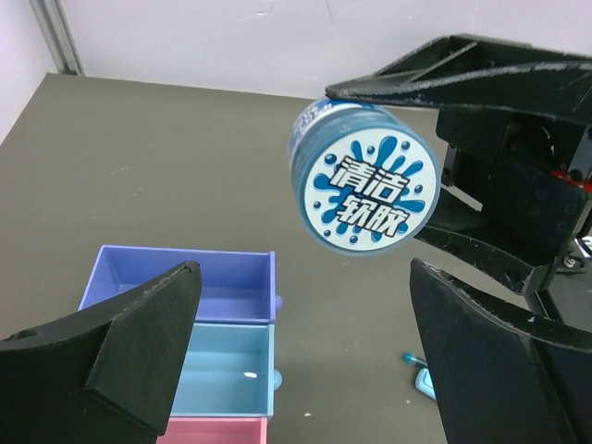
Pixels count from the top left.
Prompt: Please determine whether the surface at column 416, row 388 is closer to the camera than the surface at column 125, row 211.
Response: yes

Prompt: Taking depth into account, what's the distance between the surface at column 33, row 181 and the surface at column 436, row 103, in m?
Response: 0.500

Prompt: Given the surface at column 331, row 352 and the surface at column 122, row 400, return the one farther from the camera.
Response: surface at column 331, row 352

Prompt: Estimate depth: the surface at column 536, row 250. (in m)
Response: 0.185

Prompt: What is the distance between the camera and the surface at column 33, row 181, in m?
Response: 0.459

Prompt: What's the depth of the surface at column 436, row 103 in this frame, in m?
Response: 0.169

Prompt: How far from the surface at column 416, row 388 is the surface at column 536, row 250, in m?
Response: 0.254

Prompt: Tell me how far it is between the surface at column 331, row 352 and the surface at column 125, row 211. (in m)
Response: 0.305

